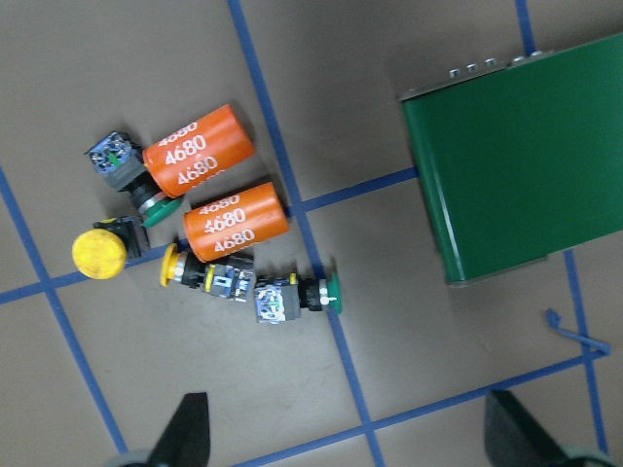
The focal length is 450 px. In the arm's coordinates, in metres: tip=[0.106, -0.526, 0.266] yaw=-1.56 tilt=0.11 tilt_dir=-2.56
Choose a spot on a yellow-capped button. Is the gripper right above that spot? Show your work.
Yellow-capped button: pixel (98, 252)
Where the gripper would land: (310, 241)
Error right in the picture ≈ -0.163 m
Error up in the picture ≈ 0.012 m, ignoring height (the point only appears below the landing spot because of the viewpoint)
Picture right, in the arm's axes = (cos(yaw), sin(yaw)) = (cos(-1.56), sin(-1.56)) = (0.011, -1.000)
Picture up, in the arm's axes = (-sin(yaw), cos(yaw)) = (1.000, 0.011)
Move = error right · picture right + error up · picture up = -0.163 · (0.011, -1.000) + 0.012 · (1.000, 0.011) = (0.010, 0.163) m
New position = tip + move = (0.106, -0.526) + (0.010, 0.163) = (0.116, -0.363) m
Length of the move = √(0.010² + 0.163²) = 0.163 m
Lined up (within 0.02 m)? 0.163 ≥ 0.02, so no
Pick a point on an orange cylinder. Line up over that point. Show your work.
Orange cylinder: pixel (210, 145)
Where the gripper would land: (310, 241)
Error right in the picture ≈ -0.081 m
Error up in the picture ≈ 0.089 m
Picture right, in the arm's axes = (cos(yaw), sin(yaw)) = (cos(-1.56), sin(-1.56)) = (0.011, -1.000)
Picture up, in the arm's axes = (-sin(yaw), cos(yaw)) = (1.000, 0.011)
Move = error right · picture right + error up · picture up = -0.081 · (0.011, -1.000) + 0.089 · (1.000, 0.011) = (0.088, 0.082) m
New position = tip + move = (0.106, -0.526) + (0.088, 0.082) = (0.194, -0.444) m
Length of the move = √(0.088² + 0.082²) = 0.120 m
Lined up already (within 0.02 m)? 0.120 ≥ 0.02, so no
